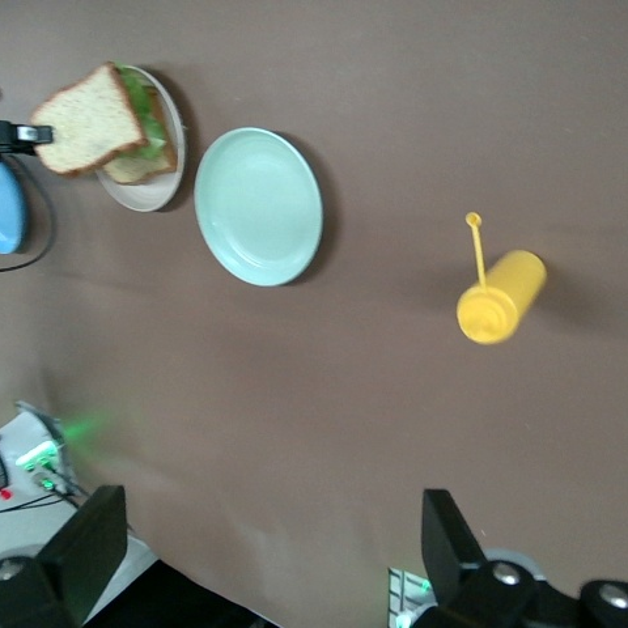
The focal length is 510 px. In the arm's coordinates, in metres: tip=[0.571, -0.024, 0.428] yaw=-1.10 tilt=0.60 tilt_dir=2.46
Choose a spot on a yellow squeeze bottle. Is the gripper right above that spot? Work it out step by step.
Yellow squeeze bottle: pixel (493, 306)
Going straight down, the gripper lands at: (511, 261)
Offset right in the image: about 0.007 m (as if seen from straight overhead; perspective puts the point's pixel left of the landing spot)
Offset up in the image: about -0.016 m
Image right, in the arm's axes = (cos(yaw), sin(yaw)) = (cos(-1.10), sin(-1.10)) = (0.454, -0.891)
Image up, in the arm's axes = (-sin(yaw), cos(yaw)) = (0.891, 0.454)
Move = offset right * image right + offset up * image up = 0.007 * (0.454, -0.891) + (-0.016) * (0.891, 0.454) = (-0.011, -0.014) m
New position = tip + move = (0.571, -0.024) + (-0.011, -0.014) = (0.560, -0.038) m
Distance to move = sqrt((-0.011)^2 + (-0.014)^2) = 0.018 m
Lined up (within 0.02 m)? 0.018 < 0.02, so yes
